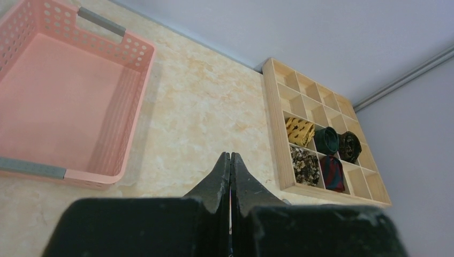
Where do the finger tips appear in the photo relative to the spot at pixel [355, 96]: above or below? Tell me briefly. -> The finger tips appear below the spot at pixel [355, 96] in the photo.
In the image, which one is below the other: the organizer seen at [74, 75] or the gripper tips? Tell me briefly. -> The gripper tips appear below the organizer seen at [74, 75] in the image.
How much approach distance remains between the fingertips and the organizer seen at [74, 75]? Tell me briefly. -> Around 26.5 cm forward.
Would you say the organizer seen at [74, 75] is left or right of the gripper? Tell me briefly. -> Left.
